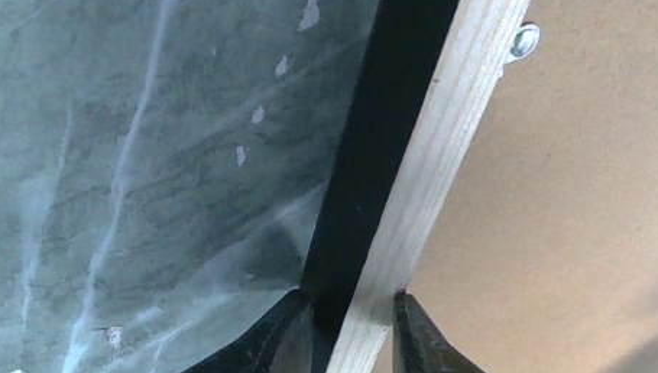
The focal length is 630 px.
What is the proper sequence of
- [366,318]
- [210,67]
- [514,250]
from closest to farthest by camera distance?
1. [210,67]
2. [366,318]
3. [514,250]

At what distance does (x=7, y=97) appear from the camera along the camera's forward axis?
9.8 centimetres

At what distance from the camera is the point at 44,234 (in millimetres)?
116

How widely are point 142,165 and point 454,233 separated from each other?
0.276 ft

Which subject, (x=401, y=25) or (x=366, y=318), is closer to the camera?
(x=401, y=25)

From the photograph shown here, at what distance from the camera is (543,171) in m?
0.162

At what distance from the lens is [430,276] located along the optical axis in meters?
0.174

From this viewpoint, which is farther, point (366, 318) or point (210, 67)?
point (366, 318)

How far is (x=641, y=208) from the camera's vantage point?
0.197m

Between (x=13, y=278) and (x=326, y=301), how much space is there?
0.211ft

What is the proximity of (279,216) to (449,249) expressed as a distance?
0.175 ft

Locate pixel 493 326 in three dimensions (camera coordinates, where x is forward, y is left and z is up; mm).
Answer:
(209, -57, -48)

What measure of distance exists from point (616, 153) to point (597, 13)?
0.167ft

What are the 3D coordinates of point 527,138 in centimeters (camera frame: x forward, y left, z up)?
(15.1, -4.9, 1.2)

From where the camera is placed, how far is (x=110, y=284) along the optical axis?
0.130 meters

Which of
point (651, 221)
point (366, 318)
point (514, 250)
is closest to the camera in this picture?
point (366, 318)

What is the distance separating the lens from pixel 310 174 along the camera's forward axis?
135 mm

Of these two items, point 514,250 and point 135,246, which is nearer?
point 135,246

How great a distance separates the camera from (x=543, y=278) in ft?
0.655

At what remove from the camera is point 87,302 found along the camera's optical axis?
0.130 m

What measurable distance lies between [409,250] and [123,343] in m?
0.068

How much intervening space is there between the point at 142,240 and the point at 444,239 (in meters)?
0.078

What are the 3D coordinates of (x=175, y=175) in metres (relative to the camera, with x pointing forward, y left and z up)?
(0.120, 0.028, 0.002)
